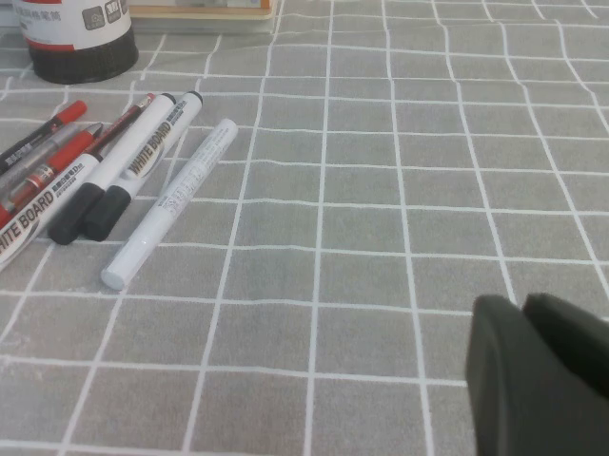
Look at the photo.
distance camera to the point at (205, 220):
13 inches.
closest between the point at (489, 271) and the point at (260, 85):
The point at (489, 271).
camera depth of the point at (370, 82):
18 inches.
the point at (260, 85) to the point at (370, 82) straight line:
3 inches.
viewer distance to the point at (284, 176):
14 inches.
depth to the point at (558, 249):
12 inches.
